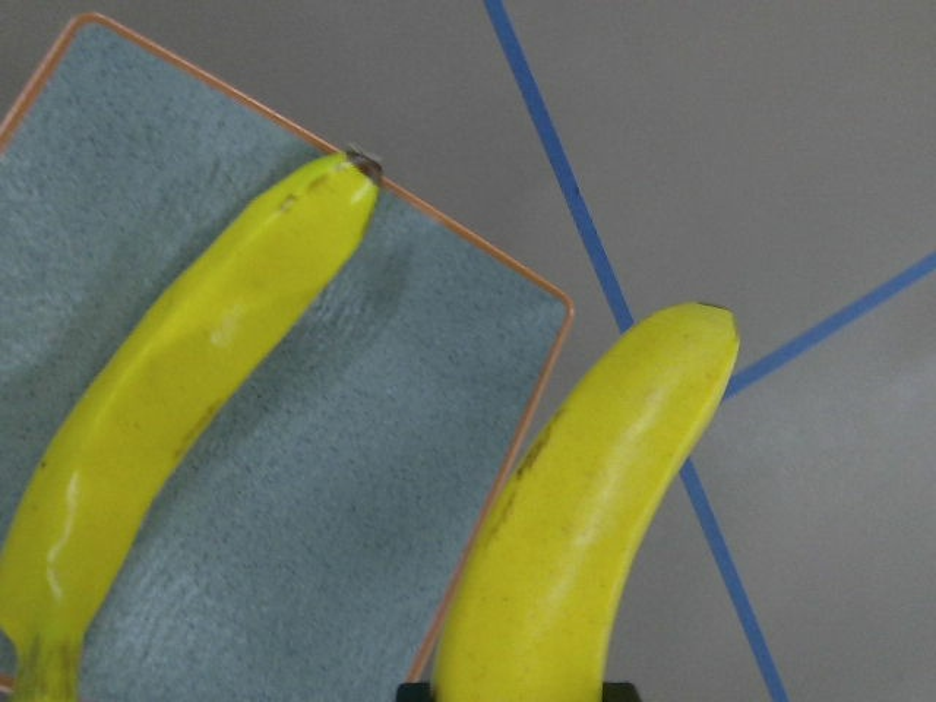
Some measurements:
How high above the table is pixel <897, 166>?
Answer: Its height is 0.0 inches.
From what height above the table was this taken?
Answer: The camera is at 12.7 inches.
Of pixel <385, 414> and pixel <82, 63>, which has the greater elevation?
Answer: It's pixel <385, 414>.
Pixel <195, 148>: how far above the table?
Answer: Its height is 1.3 inches.
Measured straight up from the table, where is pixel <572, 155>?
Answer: Its height is 0.0 inches.
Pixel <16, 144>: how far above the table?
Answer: It's 1.2 inches up.
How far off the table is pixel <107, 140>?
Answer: Its height is 1.2 inches.
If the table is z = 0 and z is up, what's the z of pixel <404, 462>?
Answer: It's 1.7 inches up.
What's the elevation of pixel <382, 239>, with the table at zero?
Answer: It's 1.4 inches up.
